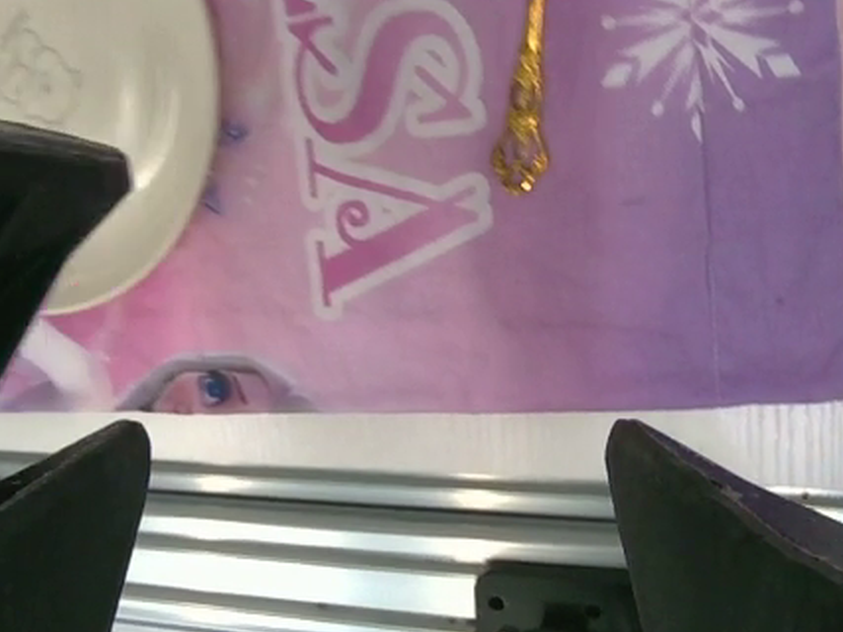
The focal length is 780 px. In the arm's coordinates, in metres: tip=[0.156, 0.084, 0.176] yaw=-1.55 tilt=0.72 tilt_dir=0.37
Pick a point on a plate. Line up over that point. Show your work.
Plate: pixel (22, 44)
Where the gripper would land: (499, 296)
Offset right in the image ≈ -0.204 m
Offset up in the image ≈ 0.099 m
Image right, in the arm's axes = (cos(yaw), sin(yaw)) = (cos(-1.55), sin(-1.55)) = (0.021, -1.000)
Image up, in the arm's axes = (-sin(yaw), cos(yaw)) = (1.000, 0.021)
Move = offset right * image right + offset up * image up = -0.204 * (0.021, -1.000) + 0.099 * (1.000, 0.021) = (0.095, 0.206) m
New position = tip + move = (0.156, 0.084) + (0.095, 0.206) = (0.251, 0.290) m
Length of the move = sqrt(0.095^2 + 0.206^2) = 0.227 m
Lined up before the move (within 0.02 m)? 0.227 >= 0.02, so no
